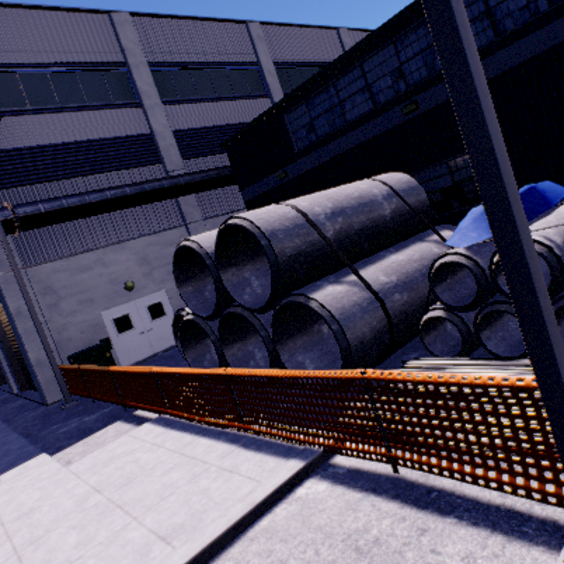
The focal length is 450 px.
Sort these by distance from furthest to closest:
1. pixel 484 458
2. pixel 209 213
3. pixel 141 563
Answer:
pixel 209 213, pixel 141 563, pixel 484 458

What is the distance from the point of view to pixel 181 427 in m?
8.85

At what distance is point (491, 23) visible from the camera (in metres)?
11.0

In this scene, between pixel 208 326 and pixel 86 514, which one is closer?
pixel 86 514

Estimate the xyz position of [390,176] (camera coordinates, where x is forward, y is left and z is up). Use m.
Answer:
(11.77, -2.87, 2.80)

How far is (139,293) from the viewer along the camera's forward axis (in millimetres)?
19389

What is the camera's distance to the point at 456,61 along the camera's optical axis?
286 centimetres

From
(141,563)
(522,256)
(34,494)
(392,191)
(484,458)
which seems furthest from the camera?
(392,191)

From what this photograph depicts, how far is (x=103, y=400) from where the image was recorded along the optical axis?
13420mm

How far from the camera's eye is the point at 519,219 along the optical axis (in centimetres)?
295

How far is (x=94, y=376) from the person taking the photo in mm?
13560

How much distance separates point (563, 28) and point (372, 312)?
310 inches

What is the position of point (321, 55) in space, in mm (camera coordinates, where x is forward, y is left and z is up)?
(28968, -2608, 14691)

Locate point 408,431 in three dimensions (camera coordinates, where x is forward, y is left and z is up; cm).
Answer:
(486, -138, -161)

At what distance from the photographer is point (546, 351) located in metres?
3.03

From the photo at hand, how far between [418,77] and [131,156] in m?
12.9

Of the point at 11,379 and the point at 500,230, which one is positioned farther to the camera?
the point at 11,379

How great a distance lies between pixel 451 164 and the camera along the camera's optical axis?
12851 mm

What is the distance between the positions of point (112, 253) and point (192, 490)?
14.6m

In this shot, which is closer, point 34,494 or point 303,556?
point 303,556

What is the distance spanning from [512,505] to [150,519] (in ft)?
14.0

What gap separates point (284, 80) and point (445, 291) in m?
22.7

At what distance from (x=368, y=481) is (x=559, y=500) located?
6.75 ft
